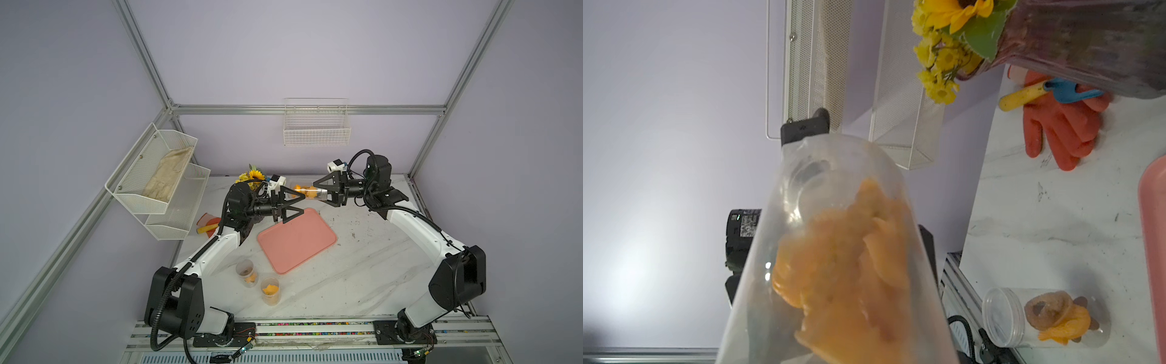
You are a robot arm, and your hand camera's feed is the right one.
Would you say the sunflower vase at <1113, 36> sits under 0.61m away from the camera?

Yep

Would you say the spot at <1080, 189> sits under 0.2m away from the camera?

Nope

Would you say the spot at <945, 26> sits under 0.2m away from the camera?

Nope

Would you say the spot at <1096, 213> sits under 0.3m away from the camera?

Nope

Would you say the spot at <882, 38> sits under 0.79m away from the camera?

Yep

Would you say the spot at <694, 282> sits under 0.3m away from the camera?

Nope

